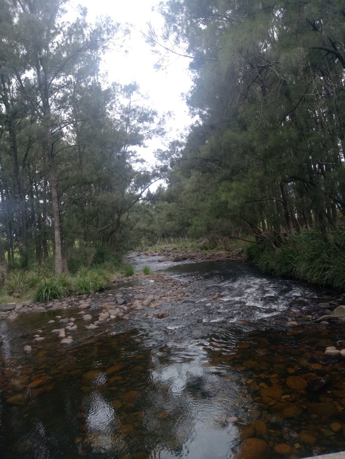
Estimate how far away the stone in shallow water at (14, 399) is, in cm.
389.5
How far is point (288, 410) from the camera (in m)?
3.24
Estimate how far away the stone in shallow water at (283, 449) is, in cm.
268.8
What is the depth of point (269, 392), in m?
3.65
